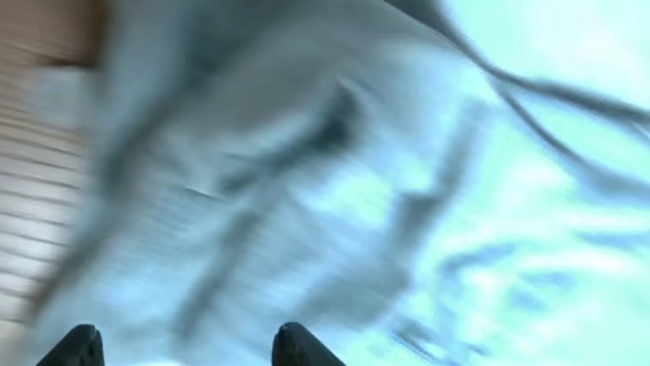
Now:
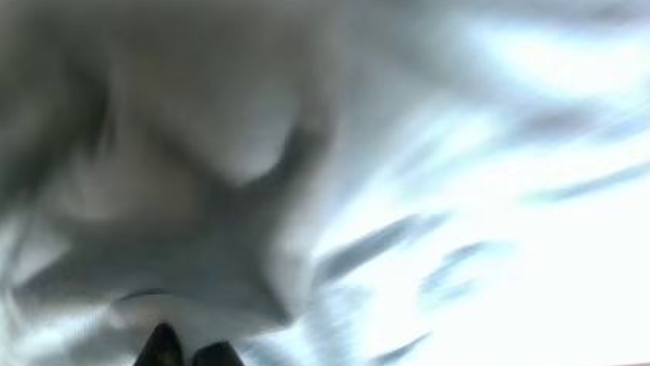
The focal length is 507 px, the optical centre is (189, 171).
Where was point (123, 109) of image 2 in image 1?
[335, 116]
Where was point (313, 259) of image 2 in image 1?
[437, 253]
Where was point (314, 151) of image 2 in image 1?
[453, 170]
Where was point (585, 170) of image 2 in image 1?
[645, 223]
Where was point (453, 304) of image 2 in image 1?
[532, 315]
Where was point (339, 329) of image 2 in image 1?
[445, 316]
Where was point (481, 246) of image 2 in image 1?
[559, 270]
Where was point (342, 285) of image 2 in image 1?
[453, 280]
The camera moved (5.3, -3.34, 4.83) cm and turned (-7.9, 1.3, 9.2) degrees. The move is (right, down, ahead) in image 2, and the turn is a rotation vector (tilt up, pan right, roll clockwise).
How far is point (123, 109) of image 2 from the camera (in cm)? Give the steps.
Match in image 1: (335, 116)
Lens distortion: small
With the camera's turn undone = (335, 116) rotated by (7.9, -1.3, -9.2) degrees = (310, 22)
Disparity in x = 310 - 123 = 187 px
Pixels from centre = 310 - 189 = 121 px
Depth = (focal length × move right - pixels from centre × move ahead) / disparity = (507 × 5.3 - 121 × 4.83) / 187 = (2687.1 - 584.43) / 187 = 2102.67 / 187 = 11.2 cm
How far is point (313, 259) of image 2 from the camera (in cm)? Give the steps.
Match in image 1: (437, 253)
Lens distortion: small
With the camera's turn undone = (437, 253) rotated by (7.9, -1.3, -9.2) degrees = (425, 143)
Disparity in y = 143 - 259 = -116 px
Pixels from centre = 143 - 171 = -28 px
Depth = (focal length × move down - pixels from centre × move ahead) / disparity = (507 × (-3.34) - (-28) × 4.83) / (-116) = (-1693.38 - (-135.24)) / (-116) = -1558.14 / (-116) = 13.4 cm
